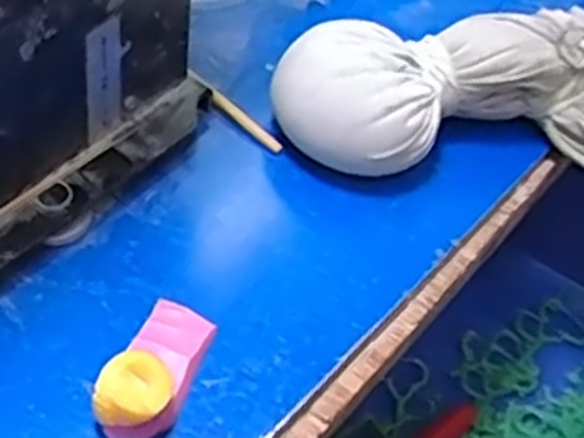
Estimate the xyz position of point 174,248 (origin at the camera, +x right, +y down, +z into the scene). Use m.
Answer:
(-0.041, 0.010, 0.317)

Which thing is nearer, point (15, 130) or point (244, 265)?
point (15, 130)

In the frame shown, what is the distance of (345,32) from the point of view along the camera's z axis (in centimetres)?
34.2

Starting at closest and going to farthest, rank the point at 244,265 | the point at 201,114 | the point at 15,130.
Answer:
the point at 15,130
the point at 244,265
the point at 201,114

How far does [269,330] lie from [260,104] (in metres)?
0.103

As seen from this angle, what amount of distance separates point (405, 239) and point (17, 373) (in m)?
0.139

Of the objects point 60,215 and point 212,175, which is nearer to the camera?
point 60,215

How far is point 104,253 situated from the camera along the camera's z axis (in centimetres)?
31.2

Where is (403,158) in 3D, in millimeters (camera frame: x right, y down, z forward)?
(38, -21, 330)

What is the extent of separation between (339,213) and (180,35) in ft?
0.280

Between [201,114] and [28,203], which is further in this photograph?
[201,114]

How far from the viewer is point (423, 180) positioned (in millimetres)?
347

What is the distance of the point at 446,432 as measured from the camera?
0.437m

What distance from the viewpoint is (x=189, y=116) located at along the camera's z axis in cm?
33.9

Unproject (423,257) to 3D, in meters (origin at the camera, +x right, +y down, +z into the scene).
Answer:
(0.044, 0.013, 0.328)

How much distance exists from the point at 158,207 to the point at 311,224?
0.054 m

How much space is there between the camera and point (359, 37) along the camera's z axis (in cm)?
33.8

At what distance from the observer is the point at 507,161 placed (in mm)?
359

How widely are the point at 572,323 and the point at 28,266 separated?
0.289 metres

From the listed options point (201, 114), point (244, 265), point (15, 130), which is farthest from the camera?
point (201, 114)

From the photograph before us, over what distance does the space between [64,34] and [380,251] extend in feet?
0.432

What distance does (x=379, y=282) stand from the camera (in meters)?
0.320

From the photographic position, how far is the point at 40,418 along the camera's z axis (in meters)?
0.273
